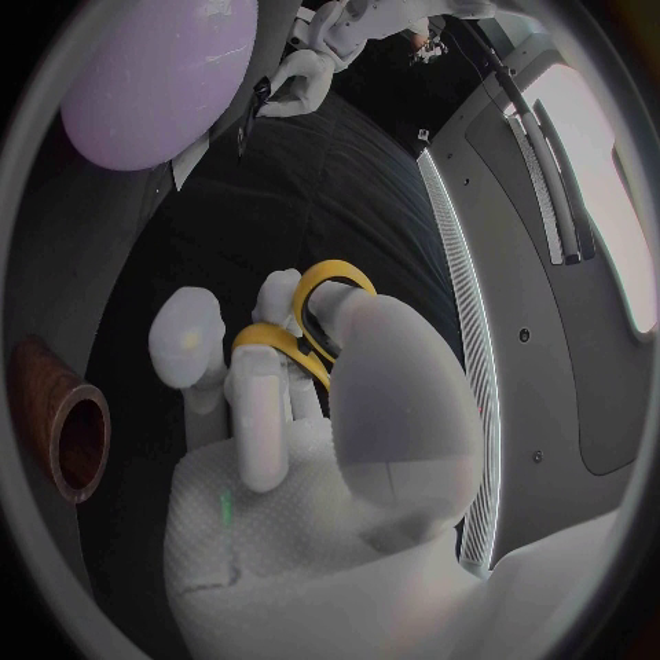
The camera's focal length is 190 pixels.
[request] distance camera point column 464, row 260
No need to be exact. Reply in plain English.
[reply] In this image, the depth of point column 464, row 260 is roughly 128 cm.
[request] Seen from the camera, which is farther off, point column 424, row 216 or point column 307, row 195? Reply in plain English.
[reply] Between point column 424, row 216 and point column 307, row 195, the greater distance from the camera belongs to point column 424, row 216.
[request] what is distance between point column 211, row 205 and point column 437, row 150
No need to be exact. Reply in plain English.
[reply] A straight line from point column 211, row 205 to point column 437, row 150 would be 268 cm long.
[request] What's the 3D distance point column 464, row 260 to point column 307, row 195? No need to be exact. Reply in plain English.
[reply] distance from point column 464, row 260 to point column 307, row 195 is roughly 136 cm
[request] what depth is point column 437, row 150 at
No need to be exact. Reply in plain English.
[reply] From the viewpoint of this photo, point column 437, row 150 is 172 cm away.
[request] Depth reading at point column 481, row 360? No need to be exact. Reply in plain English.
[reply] Point column 481, row 360 sits 103 cm from the camera.
